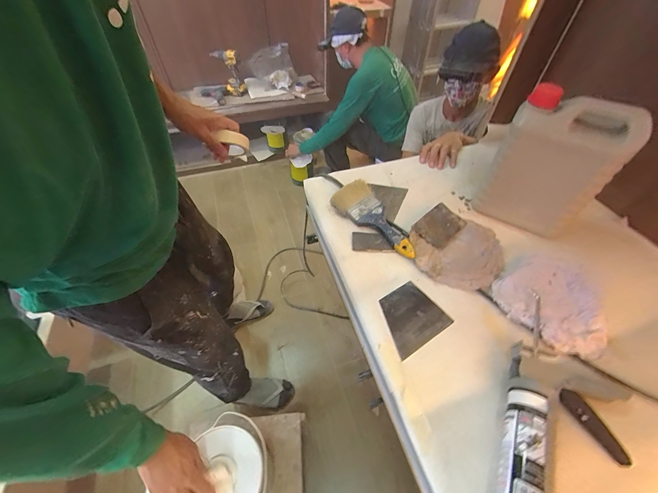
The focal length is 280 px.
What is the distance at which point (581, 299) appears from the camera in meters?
0.44

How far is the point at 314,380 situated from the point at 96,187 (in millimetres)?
1040

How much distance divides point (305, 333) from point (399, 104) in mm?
1073

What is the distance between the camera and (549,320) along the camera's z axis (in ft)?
1.41

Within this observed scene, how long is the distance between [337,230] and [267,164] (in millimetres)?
1411

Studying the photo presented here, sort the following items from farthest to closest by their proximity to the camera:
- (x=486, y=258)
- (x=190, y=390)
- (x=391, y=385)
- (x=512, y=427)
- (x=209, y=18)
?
(x=209, y=18), (x=190, y=390), (x=486, y=258), (x=391, y=385), (x=512, y=427)

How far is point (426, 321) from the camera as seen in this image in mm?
456

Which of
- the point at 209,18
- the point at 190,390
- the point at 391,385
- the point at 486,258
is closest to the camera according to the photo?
the point at 391,385

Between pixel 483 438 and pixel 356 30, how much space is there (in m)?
1.32

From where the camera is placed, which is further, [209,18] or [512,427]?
[209,18]

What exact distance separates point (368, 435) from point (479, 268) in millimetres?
771

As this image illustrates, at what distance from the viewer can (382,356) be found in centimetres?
42.2

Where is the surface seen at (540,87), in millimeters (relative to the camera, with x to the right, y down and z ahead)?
(327, -246, 438)

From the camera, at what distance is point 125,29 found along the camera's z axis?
0.844ft

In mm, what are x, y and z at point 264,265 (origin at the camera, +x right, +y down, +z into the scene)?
(-322, 97, 1423)

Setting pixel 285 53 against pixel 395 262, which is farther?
pixel 285 53

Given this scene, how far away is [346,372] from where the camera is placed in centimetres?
110.9

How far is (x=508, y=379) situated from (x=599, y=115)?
404 mm

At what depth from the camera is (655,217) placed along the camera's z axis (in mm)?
530

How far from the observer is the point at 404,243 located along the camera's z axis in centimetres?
53.3

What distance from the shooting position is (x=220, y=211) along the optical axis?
1624mm

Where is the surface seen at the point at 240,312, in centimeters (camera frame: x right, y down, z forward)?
(-39.9, 29.9, 127.6)

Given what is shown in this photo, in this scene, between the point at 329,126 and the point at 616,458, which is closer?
the point at 616,458
